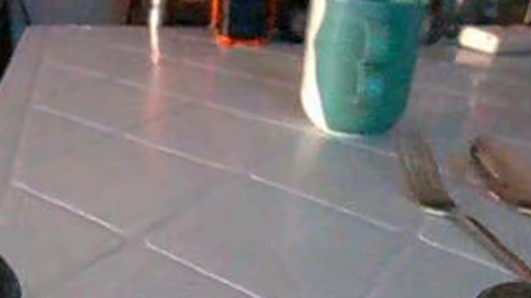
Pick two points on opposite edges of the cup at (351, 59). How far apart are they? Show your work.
True size ≈ 7.4 cm
Edge pixels: (304, 51), (412, 70)
Apparent size = sqrt((412 - 304)^2 + (70 - 51)^2) = 110 px
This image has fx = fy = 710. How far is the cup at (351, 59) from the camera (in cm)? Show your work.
Depth = focal length * true size / apparent size = 710 * 7.4 / 110 = 47.8 cm
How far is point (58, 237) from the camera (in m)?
0.332
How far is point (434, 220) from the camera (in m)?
0.372
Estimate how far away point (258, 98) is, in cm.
58.2
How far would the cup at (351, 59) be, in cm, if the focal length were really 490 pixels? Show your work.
Depth = focal length * true size / apparent size = 490 * 7.4 / 110 = 33.0 cm
